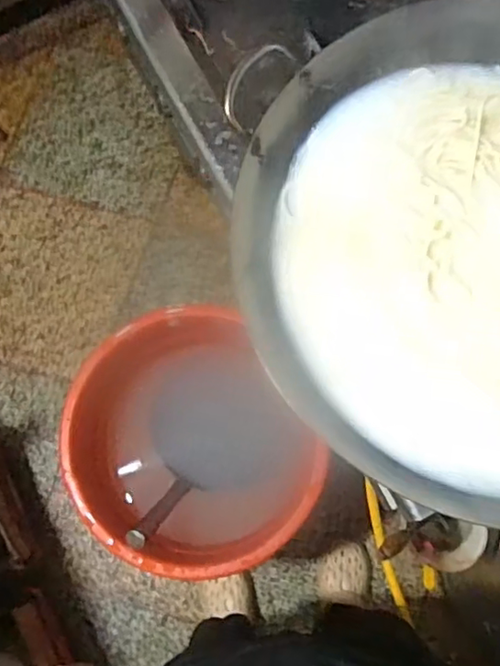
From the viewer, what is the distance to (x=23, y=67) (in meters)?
1.721

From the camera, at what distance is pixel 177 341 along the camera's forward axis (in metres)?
1.164

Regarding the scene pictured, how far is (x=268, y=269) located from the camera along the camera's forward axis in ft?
2.024

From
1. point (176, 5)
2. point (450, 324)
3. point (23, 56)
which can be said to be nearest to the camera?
point (450, 324)

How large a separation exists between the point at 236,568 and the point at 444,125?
71.5 cm

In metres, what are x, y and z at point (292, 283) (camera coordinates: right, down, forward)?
(0.043, -0.047, 0.611)

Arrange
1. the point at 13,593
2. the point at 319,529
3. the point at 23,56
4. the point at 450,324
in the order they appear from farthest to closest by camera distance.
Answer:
the point at 23,56
the point at 319,529
the point at 13,593
the point at 450,324

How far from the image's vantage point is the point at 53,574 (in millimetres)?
1350

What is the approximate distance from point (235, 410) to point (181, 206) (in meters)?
0.605

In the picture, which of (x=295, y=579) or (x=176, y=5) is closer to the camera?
(x=176, y=5)

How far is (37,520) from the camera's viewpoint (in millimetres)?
1380

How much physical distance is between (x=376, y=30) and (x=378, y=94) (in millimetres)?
60

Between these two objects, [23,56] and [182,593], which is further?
[23,56]

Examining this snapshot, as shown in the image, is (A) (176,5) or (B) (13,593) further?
(B) (13,593)

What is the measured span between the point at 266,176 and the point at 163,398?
2.168 feet

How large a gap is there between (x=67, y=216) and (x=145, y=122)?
339mm

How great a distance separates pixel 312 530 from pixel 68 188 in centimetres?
107.2

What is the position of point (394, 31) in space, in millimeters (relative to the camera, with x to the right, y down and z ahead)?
(151, -310, 649)

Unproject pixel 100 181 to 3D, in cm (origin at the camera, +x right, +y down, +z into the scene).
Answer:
(-39.1, -39.1, 162.5)

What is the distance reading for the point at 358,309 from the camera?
23.80 inches

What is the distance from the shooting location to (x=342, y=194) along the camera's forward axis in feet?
2.103

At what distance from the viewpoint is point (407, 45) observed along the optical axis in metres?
0.659

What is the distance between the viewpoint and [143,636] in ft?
4.382
